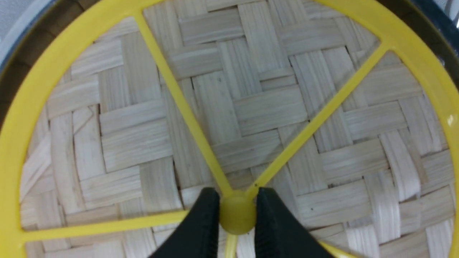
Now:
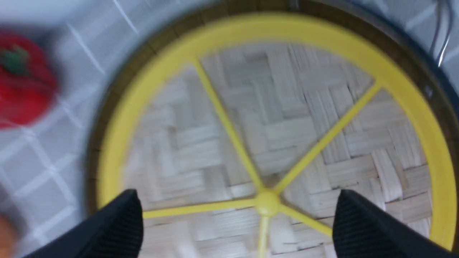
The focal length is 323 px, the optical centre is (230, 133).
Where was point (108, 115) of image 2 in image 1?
[0, 89]
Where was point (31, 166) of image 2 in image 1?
out of view
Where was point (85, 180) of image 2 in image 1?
out of view
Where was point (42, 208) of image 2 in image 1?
out of view
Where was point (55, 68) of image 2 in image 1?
out of view
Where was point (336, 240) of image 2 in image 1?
on the gripper
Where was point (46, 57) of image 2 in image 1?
out of view
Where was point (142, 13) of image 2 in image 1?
out of view
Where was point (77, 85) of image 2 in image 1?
out of view
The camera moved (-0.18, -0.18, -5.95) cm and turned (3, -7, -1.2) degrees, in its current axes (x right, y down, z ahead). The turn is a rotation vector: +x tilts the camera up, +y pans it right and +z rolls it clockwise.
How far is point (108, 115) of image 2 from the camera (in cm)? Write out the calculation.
Same point in image 1: (0, 89)
Lens distortion: small
Corrected for the turn = (0, 89) rotated by (-3, 7, 1.2) degrees = (57, 105)
Shift in x = 57 - 108 = -51 px
Pixels from centre = 57 - 230 = -173 px
Depth = (focal length × move right - pixels from centre × move ahead) / shift = (323 × (-0.18) - (-173) × (-5.95)) / (-51) = (-58.14 - 1029.35) / (-51) = -1087.49 / (-51) = 21.3 cm
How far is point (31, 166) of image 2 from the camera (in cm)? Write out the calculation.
Same point in image 1: out of view, so can't triangulate
Estimated depth ≈ 29.1 cm
